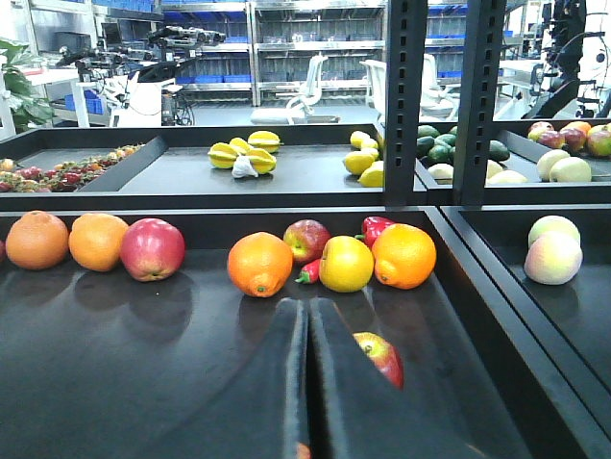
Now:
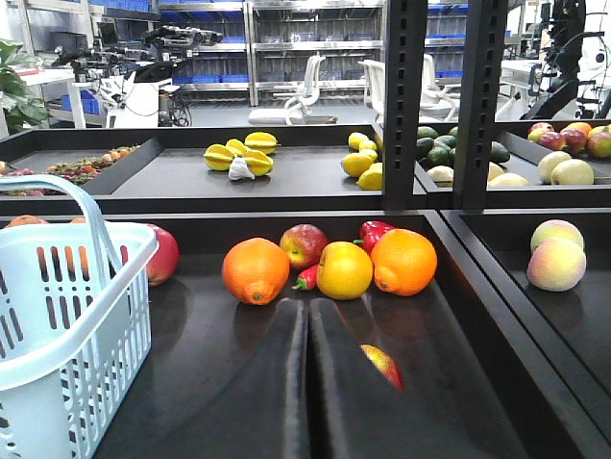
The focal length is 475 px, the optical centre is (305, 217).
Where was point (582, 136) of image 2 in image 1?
[581, 134]
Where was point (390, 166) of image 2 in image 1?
[391, 163]
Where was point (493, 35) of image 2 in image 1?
[491, 35]
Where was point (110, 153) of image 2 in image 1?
[116, 151]
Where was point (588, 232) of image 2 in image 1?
[584, 227]
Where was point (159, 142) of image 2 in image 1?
[164, 141]
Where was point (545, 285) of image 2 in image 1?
[541, 278]
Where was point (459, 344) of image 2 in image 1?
[457, 335]
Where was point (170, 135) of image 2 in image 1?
[174, 134]
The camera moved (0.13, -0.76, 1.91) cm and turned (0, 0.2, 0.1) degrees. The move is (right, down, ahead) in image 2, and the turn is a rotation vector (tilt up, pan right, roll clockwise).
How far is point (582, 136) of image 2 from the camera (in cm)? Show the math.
Same point in image 1: (581, 134)
Lens distortion: small
With the camera's turn undone = (581, 134) rotated by (0, -0.2, -0.1) degrees = (579, 134)
Disparity in x = 579 - 582 = -3 px, too small to triangulate
Estimated depth: about 141.3 cm
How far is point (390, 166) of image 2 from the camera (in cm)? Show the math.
Same point in image 1: (391, 163)
Lens distortion: small
With the camera's turn undone = (391, 163) rotated by (0, -0.2, -0.1) degrees = (389, 163)
Disparity in y = 163 - 166 = -3 px, too small to triangulate
Estimated depth: about 82.7 cm
